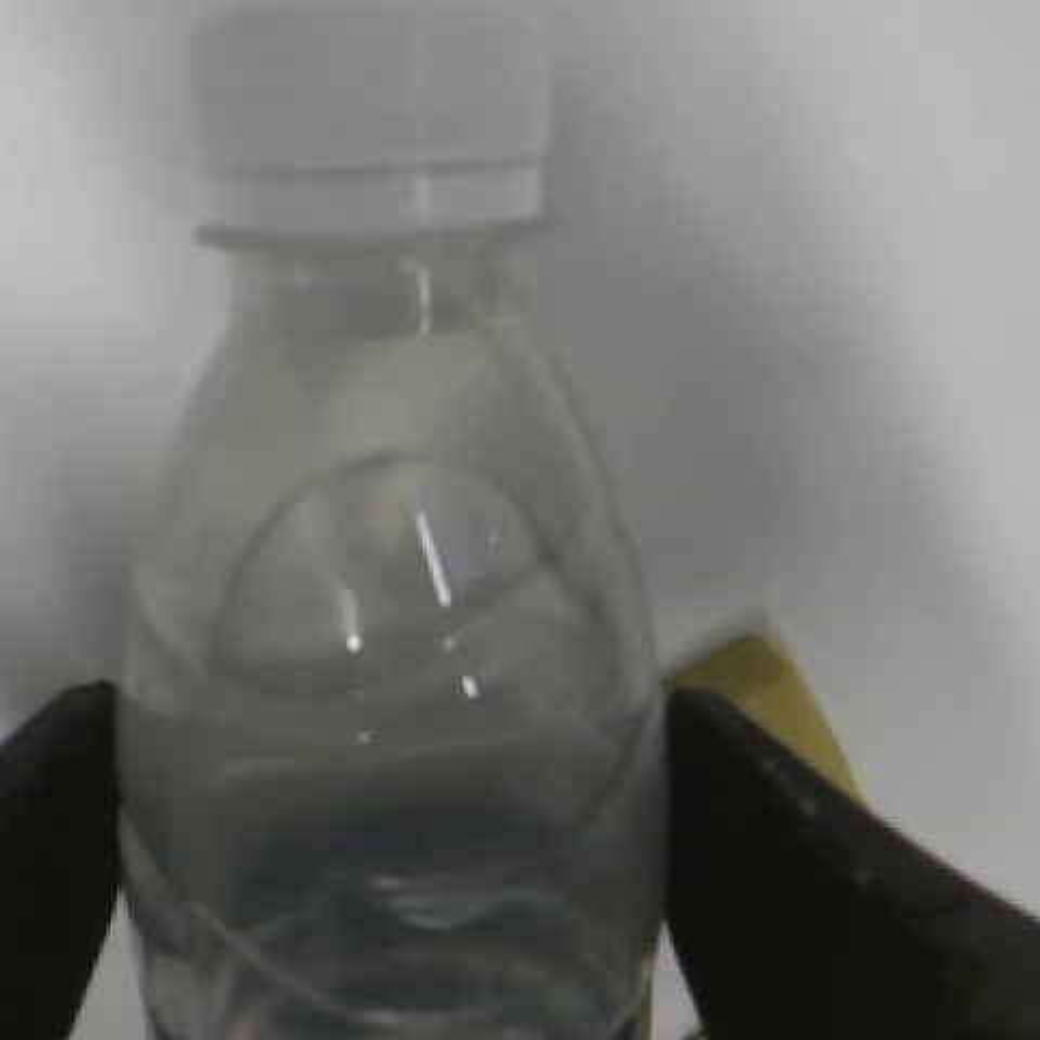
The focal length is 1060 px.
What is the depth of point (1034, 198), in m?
0.131
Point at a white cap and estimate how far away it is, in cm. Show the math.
Pixel: (356, 118)
Edge pixels: (200, 119), (549, 119)
Apparent size = 549 - 200 = 349 px
True size ~ 3.9 cm
Distance from the camera = focal length * true size / apparent size = 1060 * 3.9 / 349 = 11.8 cm
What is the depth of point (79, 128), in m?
0.116
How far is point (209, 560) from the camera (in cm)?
13.3
